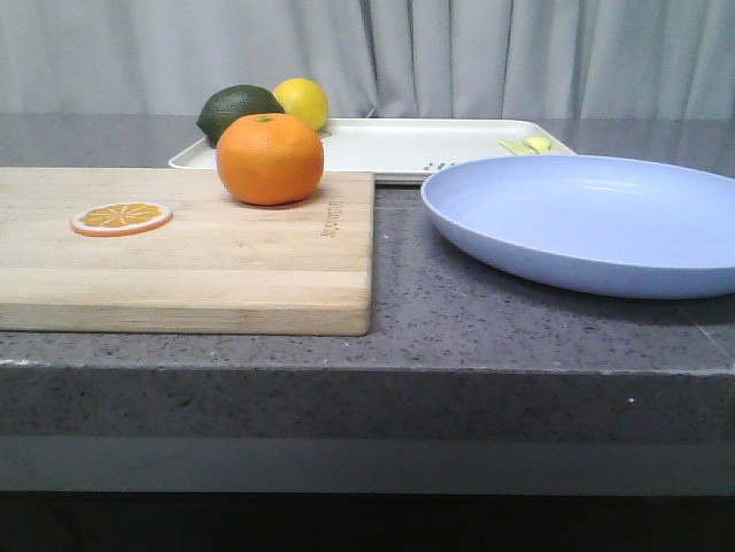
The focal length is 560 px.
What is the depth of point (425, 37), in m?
0.78
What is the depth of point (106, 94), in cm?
82.3
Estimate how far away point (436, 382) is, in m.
0.24
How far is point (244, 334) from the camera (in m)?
0.26
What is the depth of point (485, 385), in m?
0.24
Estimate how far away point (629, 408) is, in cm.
24.8
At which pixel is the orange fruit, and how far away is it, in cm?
(264, 159), 36.2 cm
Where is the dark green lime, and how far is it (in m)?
(227, 105), 0.584 m
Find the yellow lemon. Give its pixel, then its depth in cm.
(300, 98), 63.9 cm
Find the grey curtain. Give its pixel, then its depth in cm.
(370, 59), 79.8 cm
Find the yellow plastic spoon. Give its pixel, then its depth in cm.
(539, 144), 60.2 cm
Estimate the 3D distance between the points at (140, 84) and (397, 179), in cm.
53.8
